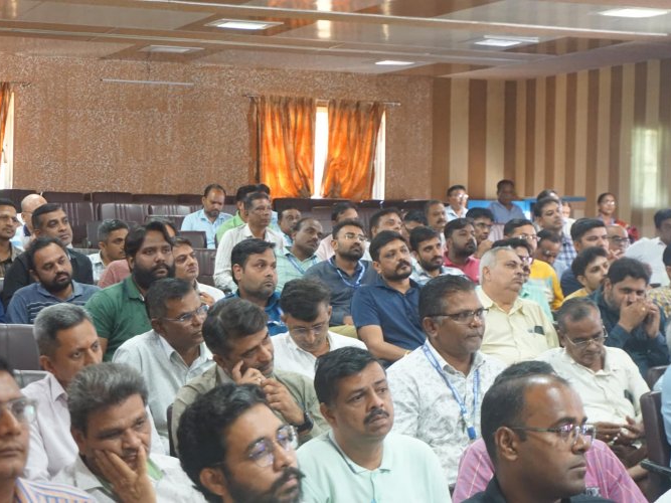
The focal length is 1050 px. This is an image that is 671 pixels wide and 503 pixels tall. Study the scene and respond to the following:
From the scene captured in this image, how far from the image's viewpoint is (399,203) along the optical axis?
15.1 metres

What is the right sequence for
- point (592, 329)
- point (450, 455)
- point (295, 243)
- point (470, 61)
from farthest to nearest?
point (470, 61), point (295, 243), point (592, 329), point (450, 455)

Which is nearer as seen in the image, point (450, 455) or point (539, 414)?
point (539, 414)

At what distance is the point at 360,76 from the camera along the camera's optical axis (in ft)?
53.2

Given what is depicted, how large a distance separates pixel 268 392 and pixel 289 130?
1282 centimetres

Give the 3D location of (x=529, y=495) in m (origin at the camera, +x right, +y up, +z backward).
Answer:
(0.41, -0.52, -2.26)

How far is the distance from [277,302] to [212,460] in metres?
3.23

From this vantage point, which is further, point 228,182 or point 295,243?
point 228,182

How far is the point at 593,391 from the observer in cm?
406

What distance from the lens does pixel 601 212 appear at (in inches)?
485

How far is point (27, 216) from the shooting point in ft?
26.9

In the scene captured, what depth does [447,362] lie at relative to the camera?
3514mm

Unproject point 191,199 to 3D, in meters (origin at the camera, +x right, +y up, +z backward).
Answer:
(-1.98, 0.71, -14.46)

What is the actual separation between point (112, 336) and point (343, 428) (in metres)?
2.04

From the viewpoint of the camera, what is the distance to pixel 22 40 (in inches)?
498

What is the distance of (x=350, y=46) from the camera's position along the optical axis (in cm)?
1258

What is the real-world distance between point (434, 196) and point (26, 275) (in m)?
12.1

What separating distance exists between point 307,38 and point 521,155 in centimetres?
593

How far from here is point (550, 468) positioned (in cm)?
225

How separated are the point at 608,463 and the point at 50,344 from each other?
1.66 meters

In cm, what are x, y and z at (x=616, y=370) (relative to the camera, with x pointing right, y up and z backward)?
(109, -46, -413)

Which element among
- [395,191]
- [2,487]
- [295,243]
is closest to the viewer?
[2,487]
